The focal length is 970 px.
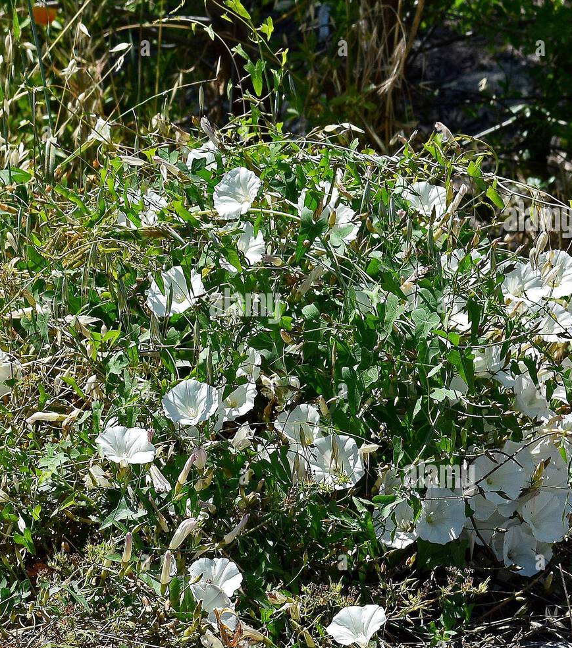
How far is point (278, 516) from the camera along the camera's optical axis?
1823 mm

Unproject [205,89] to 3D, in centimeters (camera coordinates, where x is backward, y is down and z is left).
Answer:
(-365, -88, 30)

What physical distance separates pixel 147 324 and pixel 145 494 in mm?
394

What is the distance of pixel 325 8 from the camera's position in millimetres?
3625

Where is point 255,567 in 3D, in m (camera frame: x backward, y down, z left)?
(-1.83, 0.46, 0.06)

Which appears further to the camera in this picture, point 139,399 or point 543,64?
point 543,64

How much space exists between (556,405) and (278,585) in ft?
2.23

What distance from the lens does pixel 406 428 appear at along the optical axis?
1861 mm

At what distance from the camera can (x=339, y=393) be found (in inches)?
73.8

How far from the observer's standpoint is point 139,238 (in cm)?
204

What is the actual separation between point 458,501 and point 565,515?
26 cm

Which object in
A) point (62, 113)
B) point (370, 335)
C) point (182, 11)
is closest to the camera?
point (370, 335)

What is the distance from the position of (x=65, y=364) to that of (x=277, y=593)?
776 mm

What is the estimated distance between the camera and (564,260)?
1.92 m

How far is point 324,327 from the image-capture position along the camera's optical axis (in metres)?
1.83

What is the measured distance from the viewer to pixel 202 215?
197 centimetres

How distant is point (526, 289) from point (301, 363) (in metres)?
0.46

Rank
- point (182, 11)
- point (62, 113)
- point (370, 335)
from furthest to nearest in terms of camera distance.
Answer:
point (182, 11) → point (62, 113) → point (370, 335)

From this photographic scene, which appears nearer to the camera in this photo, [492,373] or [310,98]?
[492,373]

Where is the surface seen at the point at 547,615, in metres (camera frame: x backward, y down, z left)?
(-1.90, 0.56, -0.51)

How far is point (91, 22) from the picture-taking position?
3276mm

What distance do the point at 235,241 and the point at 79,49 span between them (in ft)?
4.82
